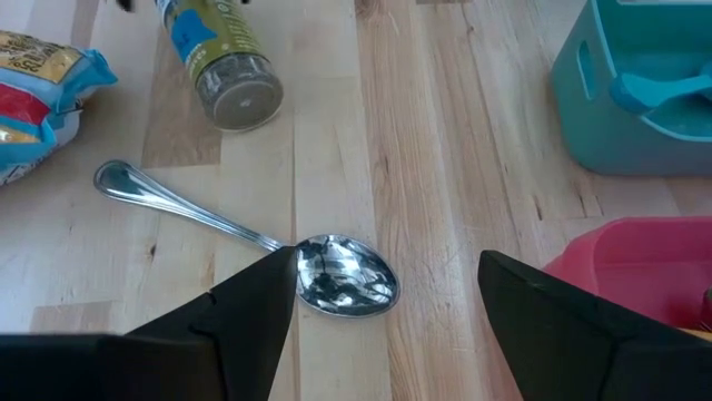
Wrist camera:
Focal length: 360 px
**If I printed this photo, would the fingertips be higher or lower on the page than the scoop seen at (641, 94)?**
Lower.

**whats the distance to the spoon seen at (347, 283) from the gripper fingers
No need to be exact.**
69 mm.

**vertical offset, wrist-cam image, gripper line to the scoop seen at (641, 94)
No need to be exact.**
Up by 45 mm.

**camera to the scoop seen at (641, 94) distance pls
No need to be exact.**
150 mm.

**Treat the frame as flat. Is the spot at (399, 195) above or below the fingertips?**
Above.

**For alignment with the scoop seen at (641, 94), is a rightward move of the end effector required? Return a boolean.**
True

